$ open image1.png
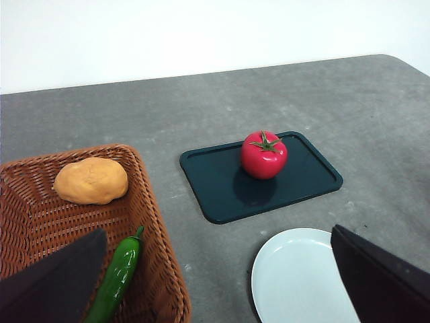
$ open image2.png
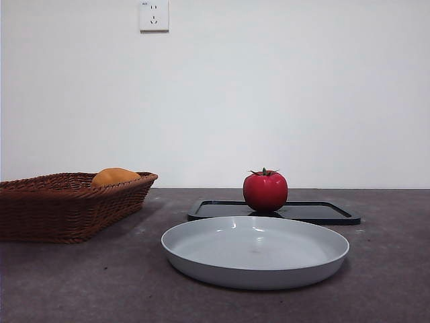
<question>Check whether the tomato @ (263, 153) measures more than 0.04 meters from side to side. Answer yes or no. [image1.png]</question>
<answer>Yes</answer>
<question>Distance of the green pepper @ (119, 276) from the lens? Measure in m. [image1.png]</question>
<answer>0.345 meters or so.</answer>
